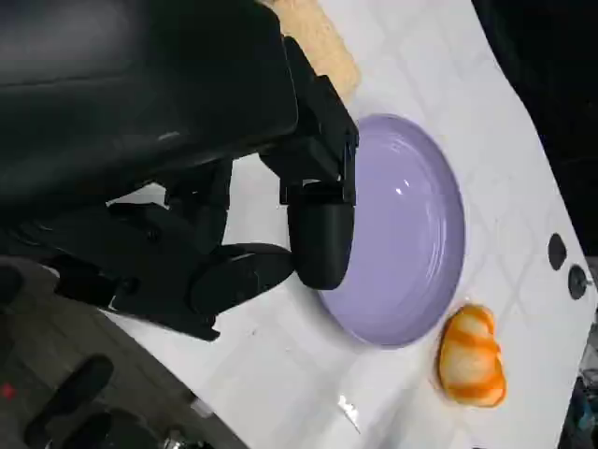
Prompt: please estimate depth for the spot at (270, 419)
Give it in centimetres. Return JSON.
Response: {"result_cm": 26.4}

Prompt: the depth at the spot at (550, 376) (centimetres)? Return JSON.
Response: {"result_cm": 52.8}

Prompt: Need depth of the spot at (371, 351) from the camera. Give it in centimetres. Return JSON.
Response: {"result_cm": 32.4}

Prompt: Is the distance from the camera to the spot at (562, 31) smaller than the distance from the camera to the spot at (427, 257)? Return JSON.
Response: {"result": false}

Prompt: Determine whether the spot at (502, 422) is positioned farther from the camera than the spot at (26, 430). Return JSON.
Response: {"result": false}

